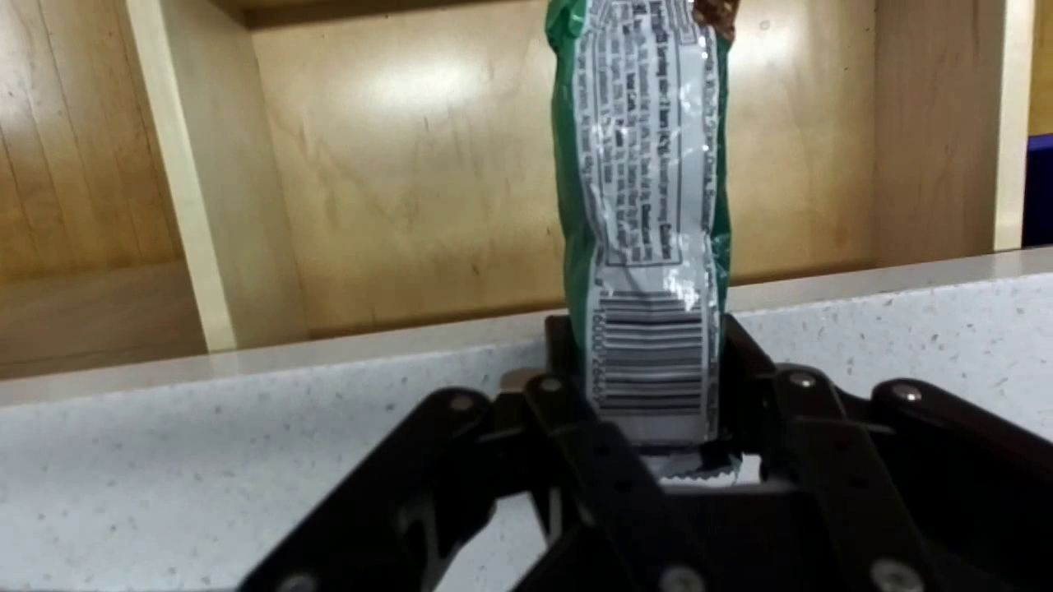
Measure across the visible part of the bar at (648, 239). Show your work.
True span ≈ 3.9 cm
Edge pixels: (564, 239), (729, 239)
Apparent span = 729 - 564 = 165 px
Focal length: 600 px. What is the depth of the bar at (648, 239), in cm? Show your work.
Depth = focal length * true span / apparent span = 600 * 3.9 / 165 = 14.2 cm
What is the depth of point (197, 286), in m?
0.262
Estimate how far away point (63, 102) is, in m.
0.993
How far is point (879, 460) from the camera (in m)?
0.091
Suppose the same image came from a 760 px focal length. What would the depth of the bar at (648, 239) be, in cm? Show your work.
Depth = focal length * true span / apparent span = 760 * 3.9 / 165 = 18.0 cm
